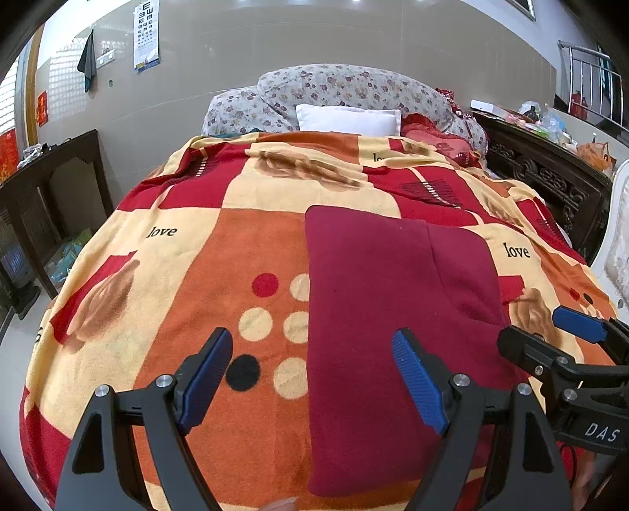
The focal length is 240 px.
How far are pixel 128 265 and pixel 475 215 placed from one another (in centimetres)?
48.8

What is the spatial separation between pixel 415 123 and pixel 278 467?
1.118 metres

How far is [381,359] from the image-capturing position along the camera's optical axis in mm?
136

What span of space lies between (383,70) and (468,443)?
3.909 ft

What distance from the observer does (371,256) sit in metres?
0.193

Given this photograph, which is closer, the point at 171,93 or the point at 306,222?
the point at 306,222

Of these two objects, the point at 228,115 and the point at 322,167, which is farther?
the point at 228,115

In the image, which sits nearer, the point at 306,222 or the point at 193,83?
the point at 306,222

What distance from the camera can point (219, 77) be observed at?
2.901 feet

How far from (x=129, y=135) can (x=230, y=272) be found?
1.505 meters

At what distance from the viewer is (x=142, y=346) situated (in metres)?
0.167

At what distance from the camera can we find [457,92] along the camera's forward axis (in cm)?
95.7

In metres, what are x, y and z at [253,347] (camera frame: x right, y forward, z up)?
(-0.051, 0.193, -0.071)

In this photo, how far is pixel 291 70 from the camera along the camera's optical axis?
759mm

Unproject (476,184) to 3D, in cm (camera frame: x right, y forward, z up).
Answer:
(40.9, 47.9, 19.9)

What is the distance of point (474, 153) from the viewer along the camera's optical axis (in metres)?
0.766

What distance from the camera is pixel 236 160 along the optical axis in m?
0.428

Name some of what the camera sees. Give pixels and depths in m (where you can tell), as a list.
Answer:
- carved dark cabinet [550, 176]
- patterned blanket [219, 251]: 0.266 m
- white pillow [348, 117]: 0.762 m
- dark red garment [393, 306]: 0.164 m
- rolled floral quilt [346, 84]: 0.770 m
- dark wooden side table [43, 188]
